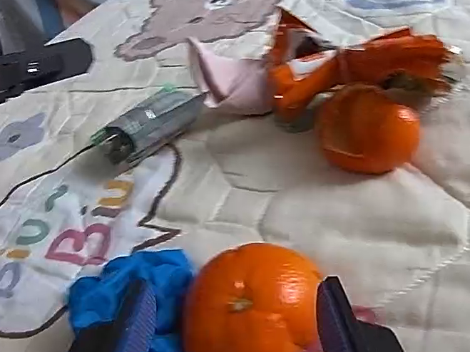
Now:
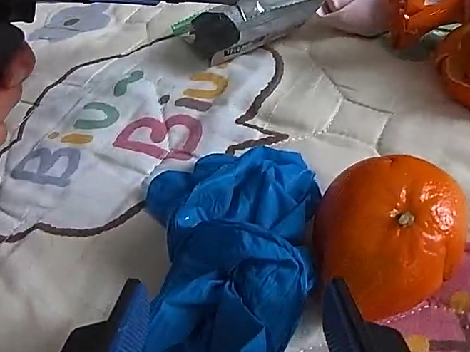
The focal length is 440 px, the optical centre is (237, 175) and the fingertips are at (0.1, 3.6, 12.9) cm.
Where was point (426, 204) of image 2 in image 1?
[267, 287]
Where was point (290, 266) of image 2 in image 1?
out of view
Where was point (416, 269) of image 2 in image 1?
[258, 345]
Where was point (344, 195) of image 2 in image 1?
[198, 290]
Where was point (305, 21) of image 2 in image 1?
[196, 117]
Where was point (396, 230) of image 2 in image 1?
[234, 316]
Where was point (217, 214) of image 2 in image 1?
[107, 314]
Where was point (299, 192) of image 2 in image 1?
[172, 287]
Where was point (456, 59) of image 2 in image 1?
[335, 124]
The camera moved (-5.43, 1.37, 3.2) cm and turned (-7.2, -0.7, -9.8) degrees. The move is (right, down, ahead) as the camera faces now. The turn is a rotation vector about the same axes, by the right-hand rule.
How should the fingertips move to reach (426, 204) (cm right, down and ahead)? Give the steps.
Same point in image 1: (267, 287)
Lens distortion: too large to triangulate
Depth by eye ≈ 13.1 cm
Right of the camera ≈ 6.1 cm
Down from the camera ≈ 0.9 cm
Offset = (right, down, depth) - fingertips = (6.1, 0.9, 13.1) - (0.1, 3.6, 12.9) = (6.0, -2.7, 0.2) cm
Would the fingertips close on that exact spot? no
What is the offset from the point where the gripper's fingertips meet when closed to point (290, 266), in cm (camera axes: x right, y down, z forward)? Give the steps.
Same point in image 1: out of view, so can't triangulate
Depth by eye ≈ 13.1 cm
Right of the camera = (x - centre x) × depth / focal length = (290 - 237) × 13.1 / 440 = 1.6 cm
Down from the camera = (y - centre y) × depth / focal length = (266 - 175) × 13.1 / 440 = 2.7 cm
Offset = (right, down, depth) - fingertips = (1.6, 2.7, 13.1) - (0.1, 3.6, 12.9) = (1.5, -0.9, 0.2) cm
Would the fingertips close on that exact spot? yes
